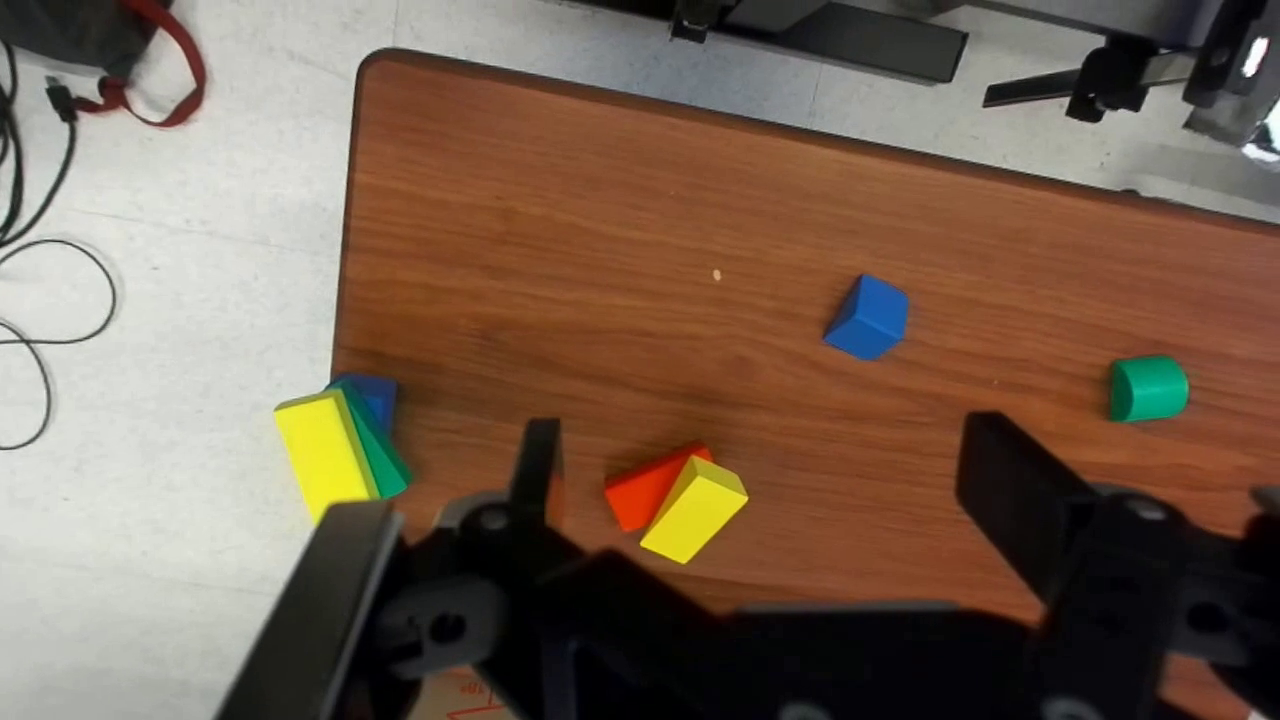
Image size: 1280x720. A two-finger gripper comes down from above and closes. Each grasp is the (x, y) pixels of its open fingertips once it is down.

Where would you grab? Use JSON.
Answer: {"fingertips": [[825, 296], [907, 339]]}

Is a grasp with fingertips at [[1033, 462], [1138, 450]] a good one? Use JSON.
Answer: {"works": false, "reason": "misses"}

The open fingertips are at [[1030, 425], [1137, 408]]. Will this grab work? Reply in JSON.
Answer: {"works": false, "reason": "finger_hits_object"}

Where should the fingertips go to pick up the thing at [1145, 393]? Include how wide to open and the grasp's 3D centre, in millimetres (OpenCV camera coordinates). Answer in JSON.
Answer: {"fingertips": [[1084, 411], [1198, 365]], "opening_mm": 63, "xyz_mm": [271, 15, 396]}

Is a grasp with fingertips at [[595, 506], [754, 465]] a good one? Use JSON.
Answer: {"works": true}

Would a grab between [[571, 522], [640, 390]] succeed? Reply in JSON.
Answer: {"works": false, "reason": "slips"}

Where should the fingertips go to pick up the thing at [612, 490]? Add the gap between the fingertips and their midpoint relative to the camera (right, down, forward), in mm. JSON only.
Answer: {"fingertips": [[592, 499], [756, 474]], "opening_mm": 90, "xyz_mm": [19, 69, 398]}

